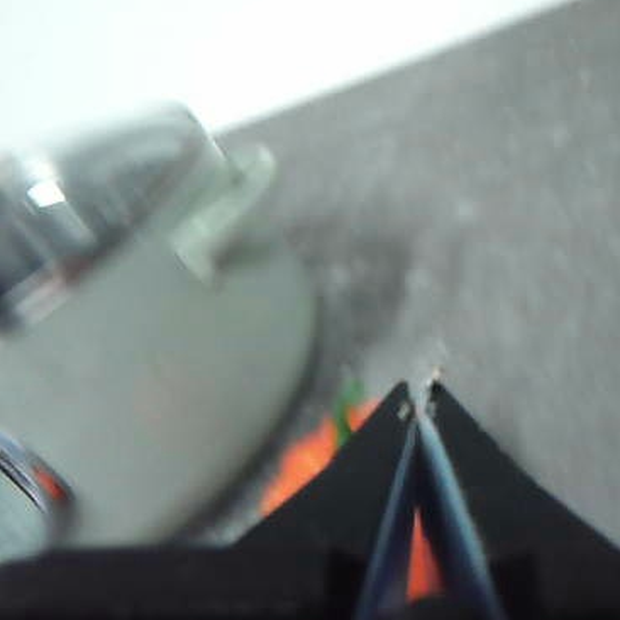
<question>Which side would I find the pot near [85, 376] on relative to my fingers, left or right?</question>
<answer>left</answer>
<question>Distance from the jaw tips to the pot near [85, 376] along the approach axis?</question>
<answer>0.147m</answer>
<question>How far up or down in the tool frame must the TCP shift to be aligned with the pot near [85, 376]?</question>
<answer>0.081m down</answer>
